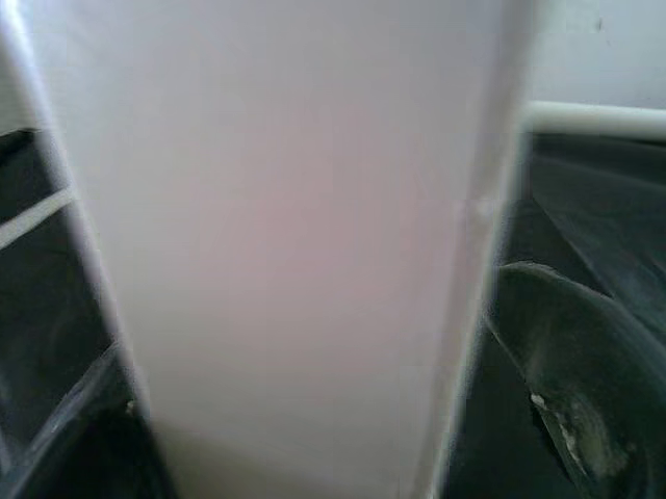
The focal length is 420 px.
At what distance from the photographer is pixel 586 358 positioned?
66 mm

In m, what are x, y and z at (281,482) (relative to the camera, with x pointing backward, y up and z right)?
(-0.063, -0.036, -0.008)

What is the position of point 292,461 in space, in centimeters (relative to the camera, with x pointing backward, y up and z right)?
(-6.1, -3.2, -0.6)

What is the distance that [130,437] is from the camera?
6.1cm

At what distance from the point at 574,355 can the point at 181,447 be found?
2.52 inches

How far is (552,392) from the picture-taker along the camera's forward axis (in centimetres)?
7.4

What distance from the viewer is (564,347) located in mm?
71

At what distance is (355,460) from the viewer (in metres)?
0.062

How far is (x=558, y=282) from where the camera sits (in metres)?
0.076

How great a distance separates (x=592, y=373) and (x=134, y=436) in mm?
70

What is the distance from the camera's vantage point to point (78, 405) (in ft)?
0.193

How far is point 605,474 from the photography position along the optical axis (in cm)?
6.1

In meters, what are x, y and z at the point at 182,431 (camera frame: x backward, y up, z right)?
(-0.063, -0.028, -0.023)

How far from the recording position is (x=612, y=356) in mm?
62
